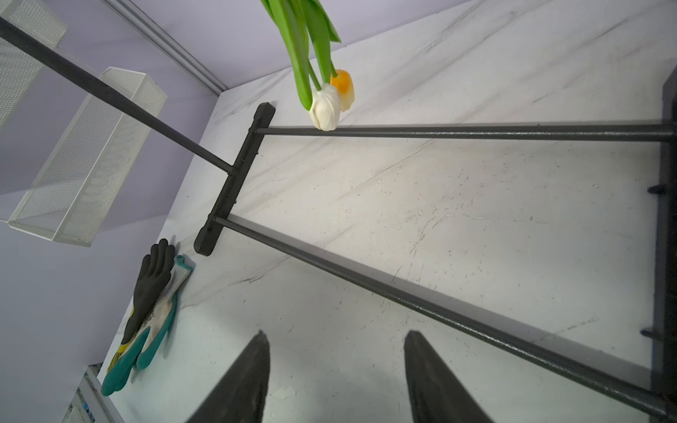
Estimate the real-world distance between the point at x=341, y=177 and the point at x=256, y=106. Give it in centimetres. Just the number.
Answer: 34.6
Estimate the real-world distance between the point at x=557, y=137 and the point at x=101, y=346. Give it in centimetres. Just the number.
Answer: 91.7
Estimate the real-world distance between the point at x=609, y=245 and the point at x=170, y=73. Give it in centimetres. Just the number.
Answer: 88.5
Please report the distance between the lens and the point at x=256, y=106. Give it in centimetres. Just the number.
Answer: 60.1
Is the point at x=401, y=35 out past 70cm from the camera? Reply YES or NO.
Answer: NO.
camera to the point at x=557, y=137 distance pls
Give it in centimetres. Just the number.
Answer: 25.4
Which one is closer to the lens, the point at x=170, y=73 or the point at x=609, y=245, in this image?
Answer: point at x=609, y=245
